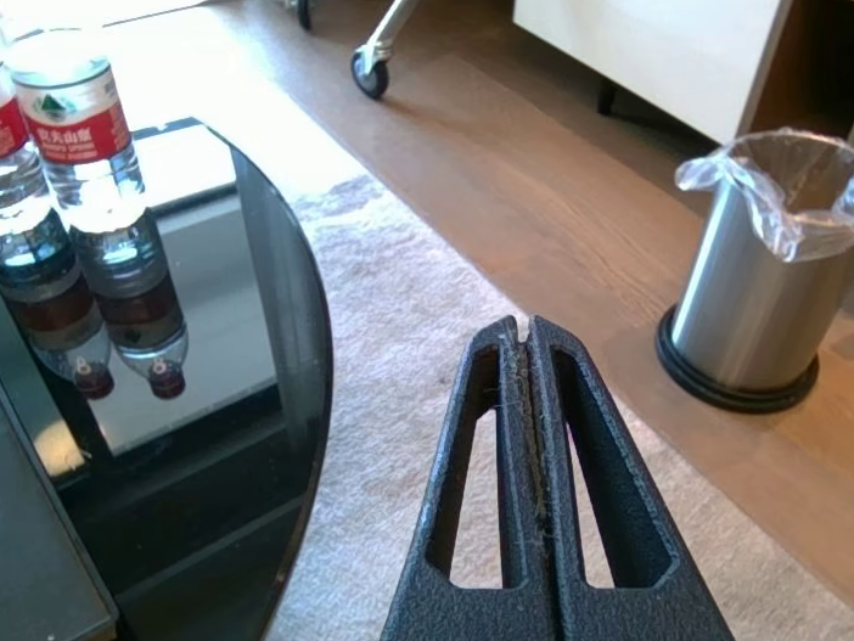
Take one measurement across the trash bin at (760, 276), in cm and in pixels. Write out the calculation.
True span ≈ 36.5 cm
Opposite edges: (714, 404), (812, 134)
Span in pixels = sqrt((812 - 714)^2 + (404 - 134)^2) = 287 px
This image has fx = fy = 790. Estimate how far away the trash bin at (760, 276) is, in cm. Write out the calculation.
Depth = focal length * true span / span in pixels = 790 * 36.5 / 287 = 100.5 cm
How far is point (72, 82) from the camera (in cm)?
50.9
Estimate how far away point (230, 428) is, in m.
0.46
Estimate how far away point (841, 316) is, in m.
1.21
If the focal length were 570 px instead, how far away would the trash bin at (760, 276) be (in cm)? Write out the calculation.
Depth = focal length * true span / span in pixels = 570 * 36.5 / 287 = 72.5 cm
